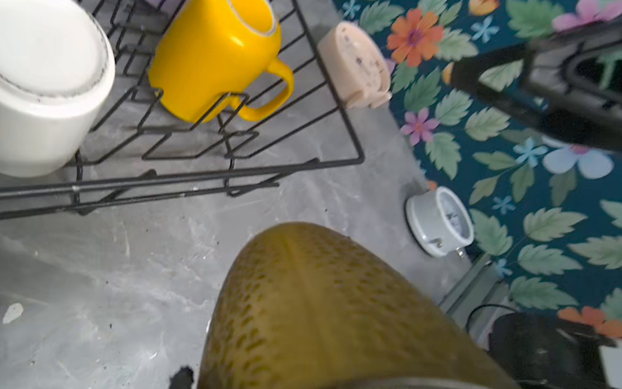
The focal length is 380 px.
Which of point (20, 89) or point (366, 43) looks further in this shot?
point (366, 43)

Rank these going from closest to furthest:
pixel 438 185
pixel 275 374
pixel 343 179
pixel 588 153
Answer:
pixel 275 374 < pixel 343 179 < pixel 588 153 < pixel 438 185

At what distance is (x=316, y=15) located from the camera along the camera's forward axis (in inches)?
25.33

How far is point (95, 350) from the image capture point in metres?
0.229

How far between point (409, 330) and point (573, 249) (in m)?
0.703

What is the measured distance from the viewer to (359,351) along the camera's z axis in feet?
0.222

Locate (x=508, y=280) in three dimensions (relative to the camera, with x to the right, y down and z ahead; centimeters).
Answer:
(30.6, 13.0, 73.8)

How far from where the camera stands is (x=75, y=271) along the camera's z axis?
23.3cm

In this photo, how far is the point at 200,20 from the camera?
260 millimetres

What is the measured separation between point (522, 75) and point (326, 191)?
1.034 ft

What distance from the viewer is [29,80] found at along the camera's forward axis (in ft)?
0.501

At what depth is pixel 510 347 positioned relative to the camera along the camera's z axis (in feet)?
1.331

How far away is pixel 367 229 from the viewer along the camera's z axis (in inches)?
20.41

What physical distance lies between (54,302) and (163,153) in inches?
5.98

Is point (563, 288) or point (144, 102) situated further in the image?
point (563, 288)

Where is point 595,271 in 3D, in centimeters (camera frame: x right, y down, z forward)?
(38.6, 10.0, 67.7)

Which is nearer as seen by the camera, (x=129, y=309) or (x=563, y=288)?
(x=129, y=309)

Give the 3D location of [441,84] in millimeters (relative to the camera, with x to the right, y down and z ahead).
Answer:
(208, -176, 717)

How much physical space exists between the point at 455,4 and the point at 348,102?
248 mm

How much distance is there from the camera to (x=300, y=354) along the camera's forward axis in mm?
68

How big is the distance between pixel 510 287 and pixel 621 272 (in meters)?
0.132

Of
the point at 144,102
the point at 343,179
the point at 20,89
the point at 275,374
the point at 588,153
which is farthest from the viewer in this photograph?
the point at 588,153

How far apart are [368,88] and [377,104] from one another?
0.059 metres
